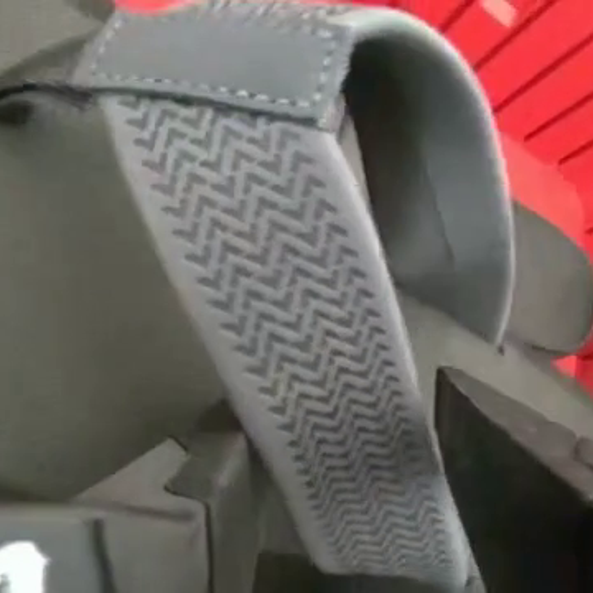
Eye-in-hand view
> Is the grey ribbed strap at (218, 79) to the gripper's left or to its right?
left
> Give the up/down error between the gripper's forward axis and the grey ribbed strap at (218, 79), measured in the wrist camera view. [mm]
up: 58
